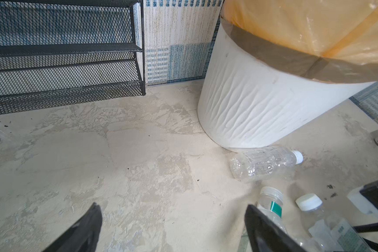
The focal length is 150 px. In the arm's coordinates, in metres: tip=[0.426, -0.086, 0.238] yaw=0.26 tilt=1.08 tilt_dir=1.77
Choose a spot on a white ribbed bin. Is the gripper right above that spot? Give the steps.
White ribbed bin: at (255, 109)
Going straight down, the gripper lands at: (159, 228)
Error right in the image: about 0.146 m
Error up in the image: about 0.148 m
Image right, in the arm's axes = (cos(yaw), sin(yaw)) = (cos(0.26), sin(0.26)) = (0.966, 0.257)
Image up, in the arm's axes = (-sin(yaw), cos(yaw)) = (-0.257, 0.966)
Move = error right * image right + error up * image up = 0.146 * (0.966, 0.257) + 0.148 * (-0.257, 0.966) = (0.103, 0.180) m
Target = tip + move = (0.426, -0.086) + (0.103, 0.180) = (0.529, 0.094) m
Length of the move = sqrt(0.103^2 + 0.180^2) = 0.207 m
Lined up (within 0.02 m)? 0.207 >= 0.02, so no
